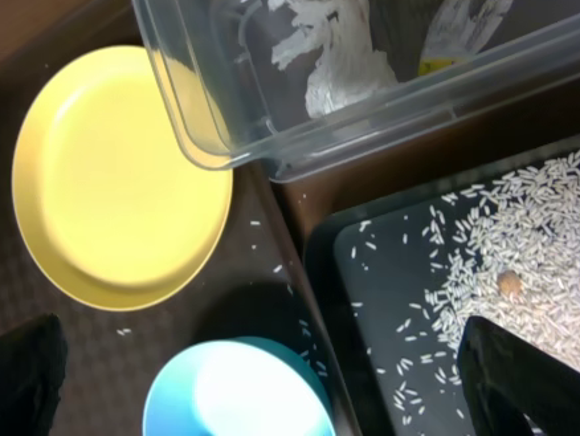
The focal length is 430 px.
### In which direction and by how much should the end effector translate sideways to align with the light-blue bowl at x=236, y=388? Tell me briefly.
From here, 1.5 cm to the left.

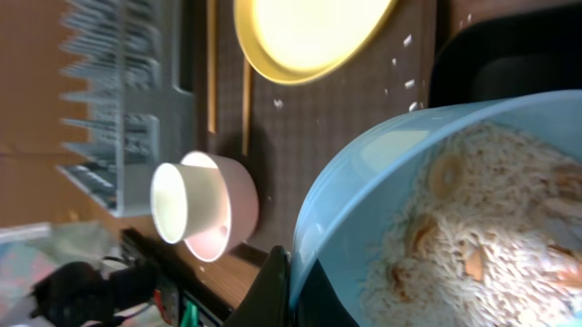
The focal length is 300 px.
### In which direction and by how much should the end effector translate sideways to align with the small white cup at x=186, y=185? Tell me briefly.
From here, 9.5 cm to the left.

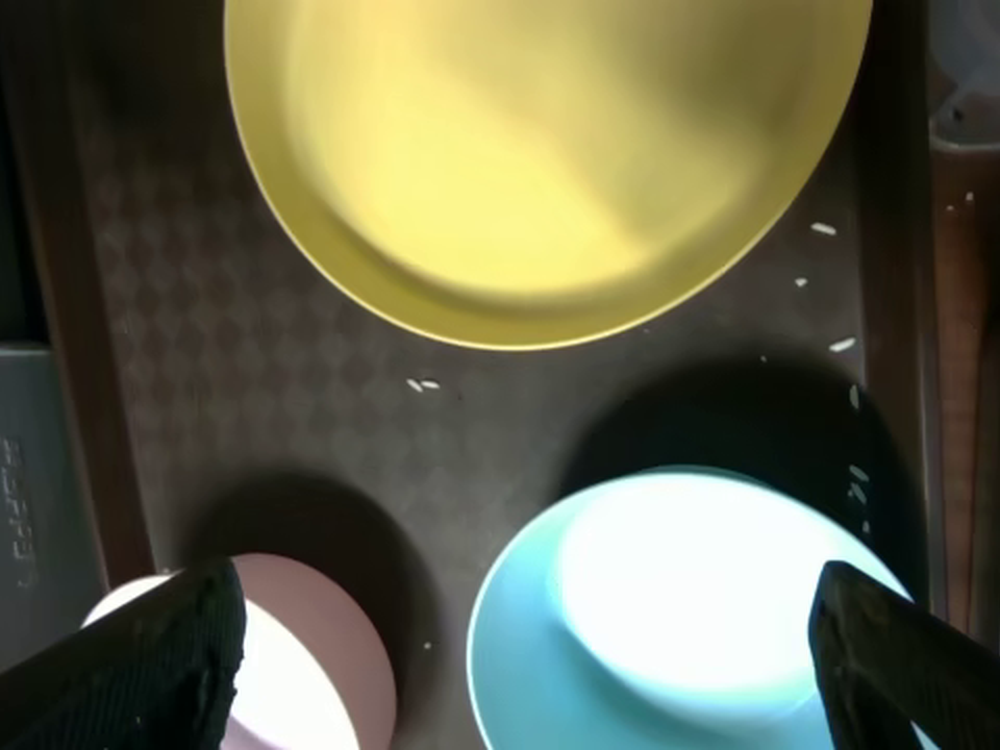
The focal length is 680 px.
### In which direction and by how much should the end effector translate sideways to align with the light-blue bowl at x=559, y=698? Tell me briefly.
From here, 1.2 cm to the right.

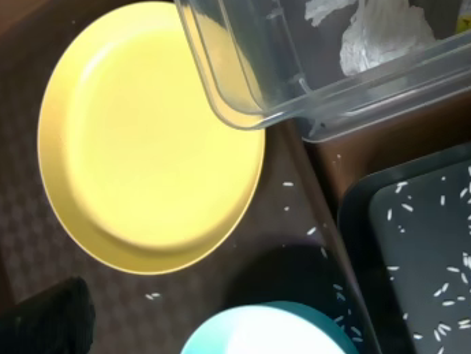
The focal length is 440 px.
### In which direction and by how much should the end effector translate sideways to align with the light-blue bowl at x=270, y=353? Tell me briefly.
From here, 1.3 cm to the left.

